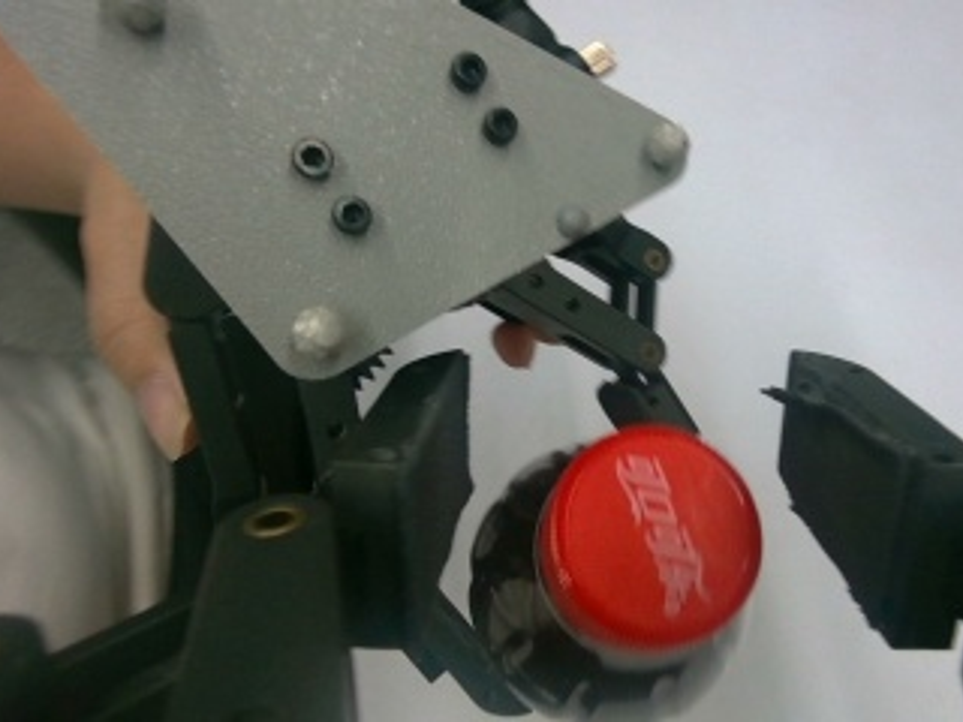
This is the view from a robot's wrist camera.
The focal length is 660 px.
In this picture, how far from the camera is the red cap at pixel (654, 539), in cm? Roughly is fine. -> Its depth is about 8 centimeters.
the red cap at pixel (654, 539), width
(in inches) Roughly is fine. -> 1 inch wide.
